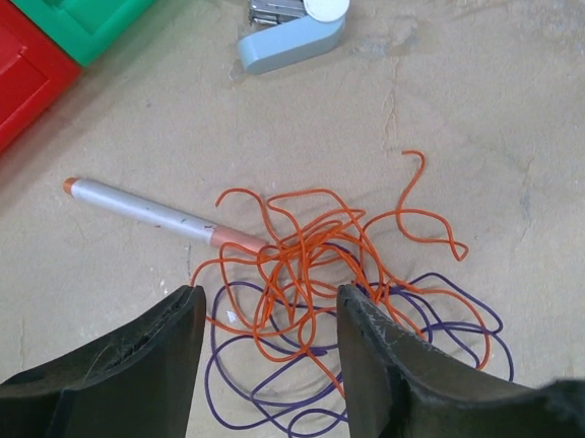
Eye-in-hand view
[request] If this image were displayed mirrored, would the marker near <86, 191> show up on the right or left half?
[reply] right
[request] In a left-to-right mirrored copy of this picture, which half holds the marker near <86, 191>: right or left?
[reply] right
